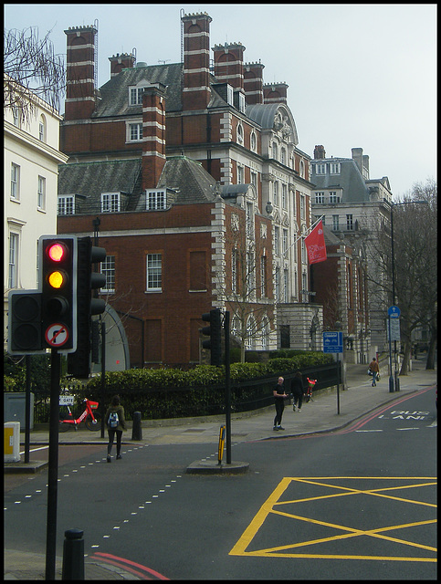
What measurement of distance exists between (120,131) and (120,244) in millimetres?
14349

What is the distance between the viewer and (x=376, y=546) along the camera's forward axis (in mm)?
9641

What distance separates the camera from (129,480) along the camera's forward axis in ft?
49.5

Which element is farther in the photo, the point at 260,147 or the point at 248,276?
the point at 260,147

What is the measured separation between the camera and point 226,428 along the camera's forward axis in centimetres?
1644

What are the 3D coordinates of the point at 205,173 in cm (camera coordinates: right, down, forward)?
(-101, -820, 4994)

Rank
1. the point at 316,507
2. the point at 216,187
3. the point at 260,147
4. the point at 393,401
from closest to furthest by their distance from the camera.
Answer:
the point at 316,507 < the point at 393,401 < the point at 216,187 < the point at 260,147

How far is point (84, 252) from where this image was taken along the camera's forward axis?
8.35 meters

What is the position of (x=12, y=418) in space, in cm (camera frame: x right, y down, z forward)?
(-609, 370, 2106)

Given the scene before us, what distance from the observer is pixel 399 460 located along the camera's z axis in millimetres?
17156

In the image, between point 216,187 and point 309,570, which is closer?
point 309,570

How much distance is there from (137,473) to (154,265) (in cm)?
2927

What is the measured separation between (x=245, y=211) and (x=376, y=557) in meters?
38.6

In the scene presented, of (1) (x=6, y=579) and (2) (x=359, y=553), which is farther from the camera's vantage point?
(2) (x=359, y=553)

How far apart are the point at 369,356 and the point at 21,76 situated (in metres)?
64.4

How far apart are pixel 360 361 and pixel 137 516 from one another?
6190cm

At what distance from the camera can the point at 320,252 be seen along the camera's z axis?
50188mm

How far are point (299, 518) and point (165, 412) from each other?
1500 centimetres

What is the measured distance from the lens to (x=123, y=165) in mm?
49625

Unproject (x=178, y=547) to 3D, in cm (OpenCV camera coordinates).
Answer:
(-56, 343, 968)

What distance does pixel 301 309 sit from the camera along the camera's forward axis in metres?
58.4

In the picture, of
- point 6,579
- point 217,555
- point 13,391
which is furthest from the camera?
point 13,391

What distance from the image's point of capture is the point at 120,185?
48219 mm
